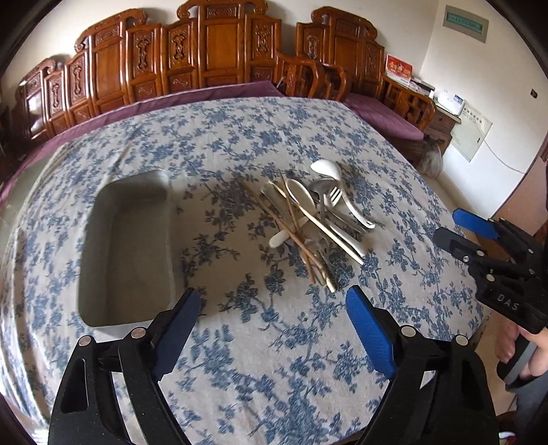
Is the grey bin located at x=127, y=246 more distant from the camera than 18cm?
[A] Yes
[B] No
=> A
Tell me which of the table located at x=240, y=359 and the point at x=145, y=135 sits nearer to the lens.
[A] the point at x=145, y=135
[B] the table located at x=240, y=359
=> B
dist the metal fork located at x=331, y=198 to the utensils located at x=314, y=219?
[A] 5.4cm
[B] 3.2cm
=> A
Let me know the depth of the metal fork located at x=331, y=198.
[A] 47.8cm
[B] 31.5cm
=> B
Along the viewing direction, how far away is the utensils located at x=314, y=219?
[A] 10.9cm
[B] 29.0cm
[C] 6.7cm
[D] 17.8cm
=> B
quick q: the point at x=428, y=126 farther from cam than the point at x=218, y=182?
[A] Yes
[B] No
=> A
From where this photo was taken, how far away is the point at x=189, y=255?
[A] 24.6cm
[B] 97.4cm
[C] 12.3cm
[D] 48.9cm
=> A
